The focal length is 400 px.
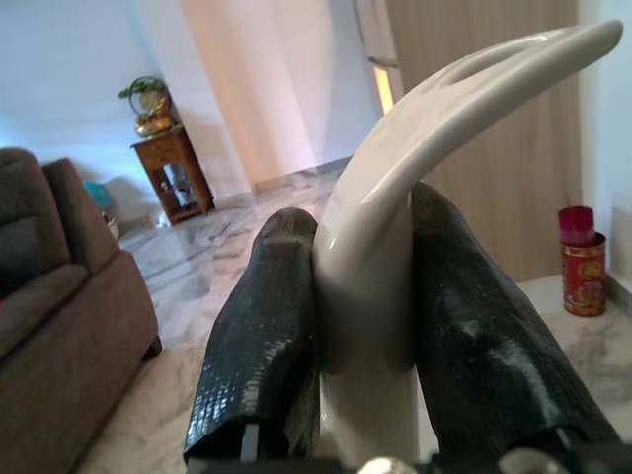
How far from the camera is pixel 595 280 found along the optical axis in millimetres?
1037

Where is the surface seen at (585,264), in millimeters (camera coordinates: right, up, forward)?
(683, -88, 1013)

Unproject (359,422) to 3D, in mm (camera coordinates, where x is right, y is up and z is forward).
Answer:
(9, -41, 85)

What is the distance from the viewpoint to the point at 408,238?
69 millimetres

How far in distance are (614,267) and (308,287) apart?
1.257 meters

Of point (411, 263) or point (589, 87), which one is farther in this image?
point (589, 87)

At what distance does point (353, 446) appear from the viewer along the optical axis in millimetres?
88

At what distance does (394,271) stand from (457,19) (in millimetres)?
1113

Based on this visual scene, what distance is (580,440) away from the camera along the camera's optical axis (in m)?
0.081

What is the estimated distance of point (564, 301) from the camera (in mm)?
1120

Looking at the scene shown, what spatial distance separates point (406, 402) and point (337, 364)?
19 mm

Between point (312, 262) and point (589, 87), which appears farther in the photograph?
point (589, 87)

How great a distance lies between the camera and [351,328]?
0.239 feet

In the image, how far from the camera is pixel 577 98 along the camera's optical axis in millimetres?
1035

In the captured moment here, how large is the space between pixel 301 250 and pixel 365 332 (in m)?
0.019

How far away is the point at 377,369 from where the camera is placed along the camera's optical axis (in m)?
0.077

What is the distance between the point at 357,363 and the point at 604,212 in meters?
1.214

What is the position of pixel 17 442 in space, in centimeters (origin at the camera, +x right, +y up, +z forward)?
(-66.0, -47.2, 88.5)

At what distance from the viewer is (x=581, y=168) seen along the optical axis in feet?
3.611

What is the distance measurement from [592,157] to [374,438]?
119.7cm
